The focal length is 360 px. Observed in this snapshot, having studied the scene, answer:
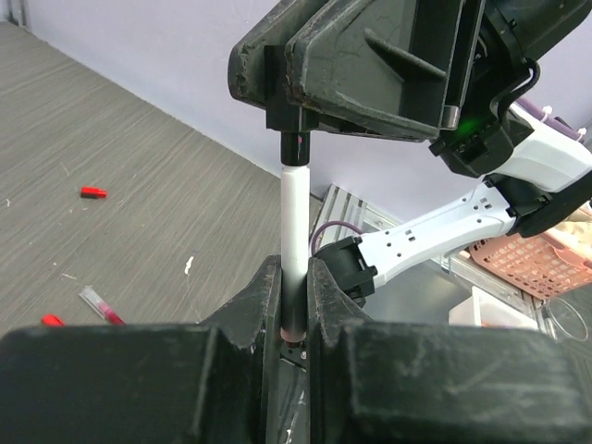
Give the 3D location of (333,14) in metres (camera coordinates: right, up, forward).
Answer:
(0.010, 0.055, 0.094)

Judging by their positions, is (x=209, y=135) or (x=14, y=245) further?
(x=209, y=135)

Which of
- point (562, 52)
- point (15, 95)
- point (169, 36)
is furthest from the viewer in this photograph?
point (169, 36)

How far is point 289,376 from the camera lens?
1.606 ft

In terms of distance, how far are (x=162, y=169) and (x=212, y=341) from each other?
63.1cm

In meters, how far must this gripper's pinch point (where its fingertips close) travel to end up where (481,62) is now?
0.191

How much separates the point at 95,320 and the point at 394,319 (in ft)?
1.510

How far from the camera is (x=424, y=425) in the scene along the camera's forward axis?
0.097ft

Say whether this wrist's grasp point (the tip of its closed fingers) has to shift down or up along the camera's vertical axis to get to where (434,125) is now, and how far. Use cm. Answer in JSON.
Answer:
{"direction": "up", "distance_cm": 5.5}

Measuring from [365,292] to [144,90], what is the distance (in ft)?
2.038

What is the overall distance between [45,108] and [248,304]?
26.76 inches

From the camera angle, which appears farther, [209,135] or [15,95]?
[209,135]

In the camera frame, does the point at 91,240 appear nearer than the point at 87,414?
No

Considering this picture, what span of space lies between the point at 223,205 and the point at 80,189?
0.218m

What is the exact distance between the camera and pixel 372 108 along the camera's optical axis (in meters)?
0.120

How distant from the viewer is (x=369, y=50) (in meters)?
0.111

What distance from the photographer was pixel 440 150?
27.6 cm

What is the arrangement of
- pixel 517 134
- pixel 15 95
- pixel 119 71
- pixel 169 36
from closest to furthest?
pixel 517 134 → pixel 15 95 → pixel 169 36 → pixel 119 71

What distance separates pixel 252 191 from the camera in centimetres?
68.3

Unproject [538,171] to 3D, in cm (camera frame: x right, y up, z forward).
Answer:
(24.7, 5.3, 36.6)

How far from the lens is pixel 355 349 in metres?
0.041

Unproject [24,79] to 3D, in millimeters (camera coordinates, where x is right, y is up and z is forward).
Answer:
(-468, 249, 618)

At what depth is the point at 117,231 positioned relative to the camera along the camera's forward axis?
0.515 metres

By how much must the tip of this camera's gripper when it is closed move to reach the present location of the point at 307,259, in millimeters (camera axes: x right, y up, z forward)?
(6, 4, -23)

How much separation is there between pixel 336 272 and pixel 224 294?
0.174 metres

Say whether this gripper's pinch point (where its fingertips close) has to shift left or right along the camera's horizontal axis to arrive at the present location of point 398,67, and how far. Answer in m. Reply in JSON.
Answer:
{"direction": "right", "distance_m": 0.039}

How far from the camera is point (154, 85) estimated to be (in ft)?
2.447
